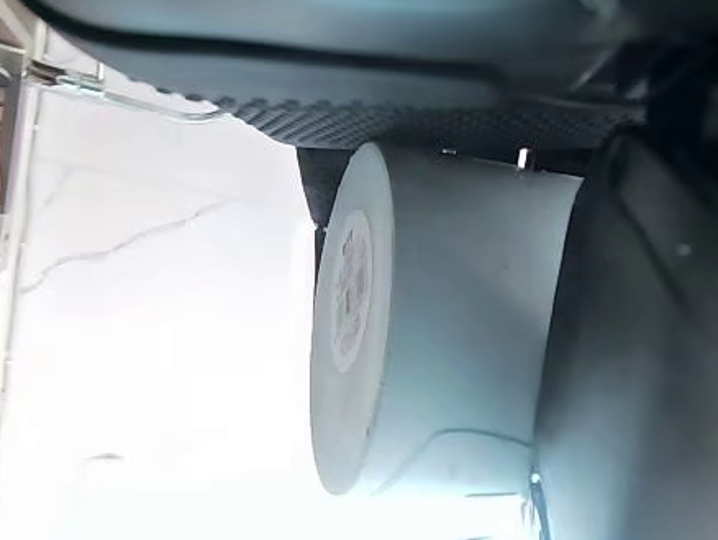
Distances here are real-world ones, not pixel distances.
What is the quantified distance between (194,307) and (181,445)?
32.9 cm

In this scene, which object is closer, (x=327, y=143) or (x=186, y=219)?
(x=327, y=143)

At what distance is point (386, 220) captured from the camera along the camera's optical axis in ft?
0.248

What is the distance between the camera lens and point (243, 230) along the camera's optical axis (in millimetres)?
1166

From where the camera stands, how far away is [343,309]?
88 mm

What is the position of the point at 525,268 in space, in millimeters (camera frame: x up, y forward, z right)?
(0, 71, 25)

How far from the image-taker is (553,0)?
44 mm

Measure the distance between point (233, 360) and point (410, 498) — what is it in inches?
47.41

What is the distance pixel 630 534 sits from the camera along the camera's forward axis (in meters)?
0.050

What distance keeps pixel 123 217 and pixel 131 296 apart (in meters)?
0.163

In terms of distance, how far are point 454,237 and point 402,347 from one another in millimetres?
18

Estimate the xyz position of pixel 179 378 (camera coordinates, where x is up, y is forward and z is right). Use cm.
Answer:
(-24.1, 118.3, -39.1)

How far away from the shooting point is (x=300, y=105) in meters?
0.069

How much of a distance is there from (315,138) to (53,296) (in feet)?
3.692

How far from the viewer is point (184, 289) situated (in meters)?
1.145

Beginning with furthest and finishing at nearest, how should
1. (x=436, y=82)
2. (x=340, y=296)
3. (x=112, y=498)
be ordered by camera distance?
(x=112, y=498) → (x=340, y=296) → (x=436, y=82)

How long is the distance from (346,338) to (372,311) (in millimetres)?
13

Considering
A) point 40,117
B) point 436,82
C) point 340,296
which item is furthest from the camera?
point 40,117

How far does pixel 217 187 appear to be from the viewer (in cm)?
112.7

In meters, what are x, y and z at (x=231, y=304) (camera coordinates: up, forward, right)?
(-0.078, 1.191, -0.283)

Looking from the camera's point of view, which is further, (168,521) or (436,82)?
(168,521)

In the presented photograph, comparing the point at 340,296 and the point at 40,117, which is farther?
the point at 40,117

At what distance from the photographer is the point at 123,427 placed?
45.67 inches
